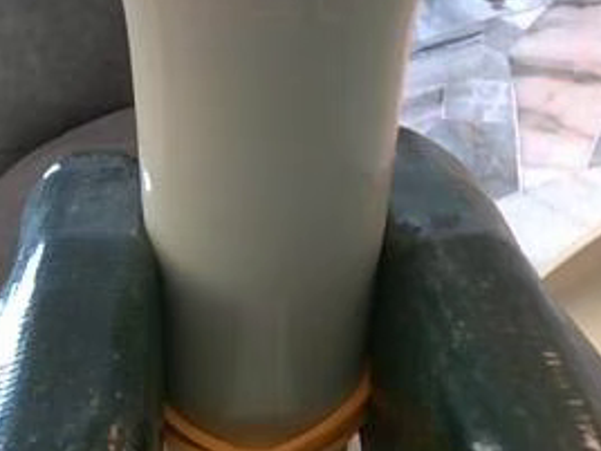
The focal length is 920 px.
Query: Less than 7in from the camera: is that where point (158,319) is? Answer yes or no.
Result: Yes.
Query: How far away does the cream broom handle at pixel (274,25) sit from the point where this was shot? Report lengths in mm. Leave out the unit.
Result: 60
